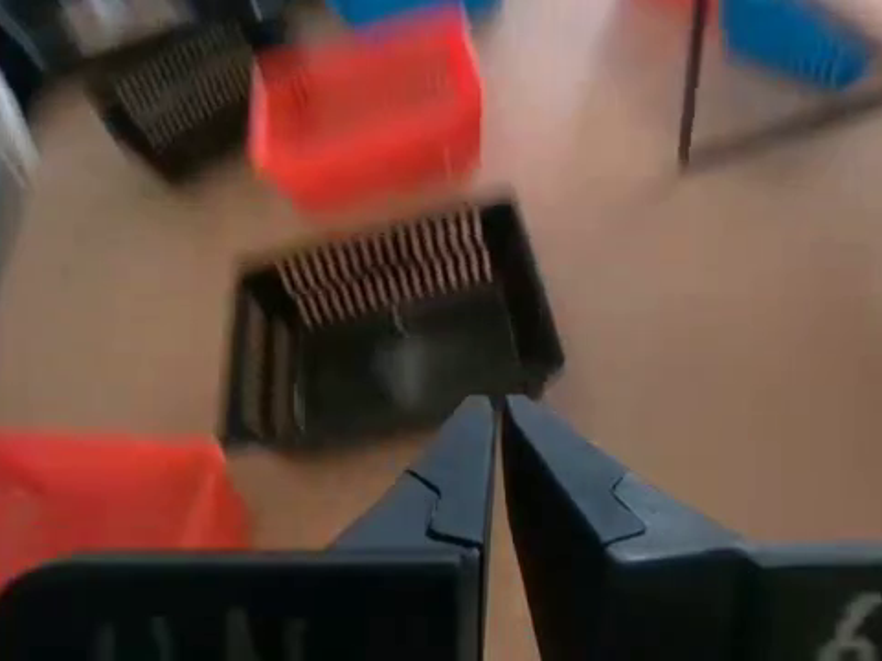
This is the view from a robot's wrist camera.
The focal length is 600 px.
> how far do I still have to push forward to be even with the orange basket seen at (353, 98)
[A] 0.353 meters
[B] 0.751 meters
A
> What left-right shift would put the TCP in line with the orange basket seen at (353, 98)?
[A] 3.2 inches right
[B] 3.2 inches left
B
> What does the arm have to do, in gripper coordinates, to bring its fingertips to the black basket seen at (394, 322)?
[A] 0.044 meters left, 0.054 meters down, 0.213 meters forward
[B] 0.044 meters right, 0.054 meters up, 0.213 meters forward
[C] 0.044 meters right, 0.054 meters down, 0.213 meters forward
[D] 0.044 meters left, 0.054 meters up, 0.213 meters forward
A
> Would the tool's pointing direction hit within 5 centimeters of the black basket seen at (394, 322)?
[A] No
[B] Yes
A
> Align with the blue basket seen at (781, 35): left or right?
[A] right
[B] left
A
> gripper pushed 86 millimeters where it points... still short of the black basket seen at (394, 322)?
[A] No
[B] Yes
B
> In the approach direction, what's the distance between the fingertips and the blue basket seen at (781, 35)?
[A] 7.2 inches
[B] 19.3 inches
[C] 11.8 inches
C
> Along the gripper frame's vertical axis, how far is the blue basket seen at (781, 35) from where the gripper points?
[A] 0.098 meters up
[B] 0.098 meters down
A
